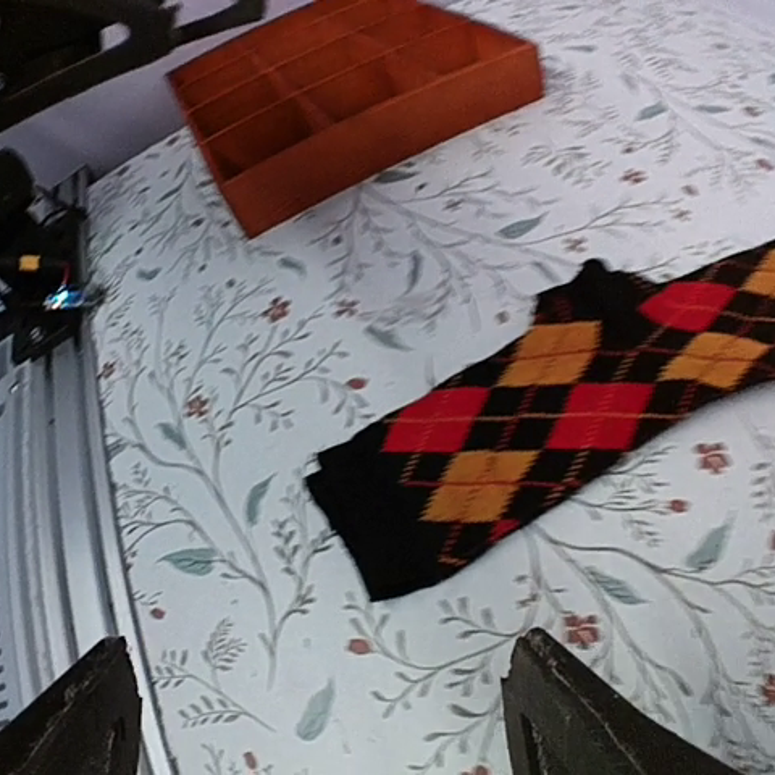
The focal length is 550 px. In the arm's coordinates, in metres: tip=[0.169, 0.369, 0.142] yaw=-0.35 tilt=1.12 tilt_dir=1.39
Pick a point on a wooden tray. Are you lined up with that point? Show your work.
Wooden tray: at (343, 87)
Where the gripper would land if lowered vertically: (430, 699)
Offset right in the picture ≈ 0.000 m
Offset up in the picture ≈ 0.428 m
Picture right, in the arm's axes = (cos(yaw), sin(yaw)) = (cos(-0.35), sin(-0.35)) = (0.939, -0.343)
Picture up, in the arm's axes = (-sin(yaw), cos(yaw)) = (0.343, 0.939)
Move = offset right × picture right + offset up × picture up = 0.000 × (0.939, -0.343) + 0.428 × (0.343, 0.939) = (0.147, 0.402) m
New position = tip + move = (0.169, 0.369) + (0.147, 0.402) = (0.316, 0.771) m
Distance to move = √(0.147² + 0.402²) = 0.428 m
Lined up (within 0.02 m)? 0.428 ≥ 0.02, so no
